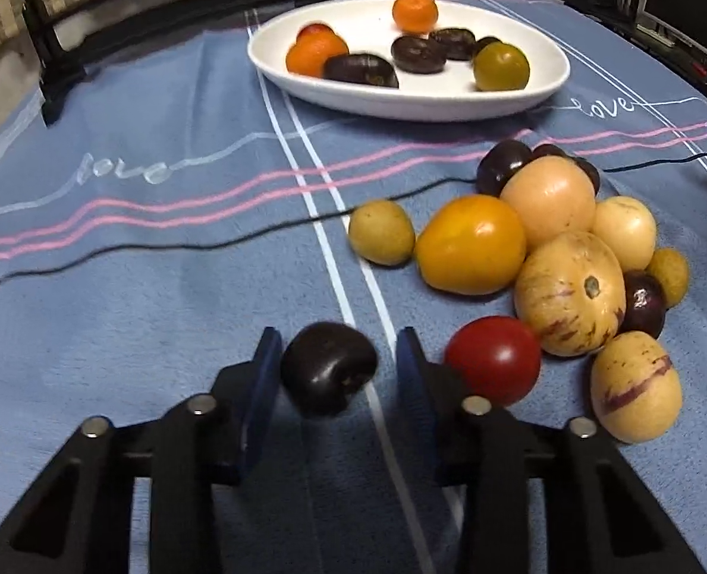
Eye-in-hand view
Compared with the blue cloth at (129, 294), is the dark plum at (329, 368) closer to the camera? Yes
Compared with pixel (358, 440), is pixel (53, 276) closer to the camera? No
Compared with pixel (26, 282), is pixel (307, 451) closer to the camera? Yes
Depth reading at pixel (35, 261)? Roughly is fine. 147 millimeters
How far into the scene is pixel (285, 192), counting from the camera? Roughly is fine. 174 millimeters
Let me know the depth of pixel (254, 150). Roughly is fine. 194 millimeters
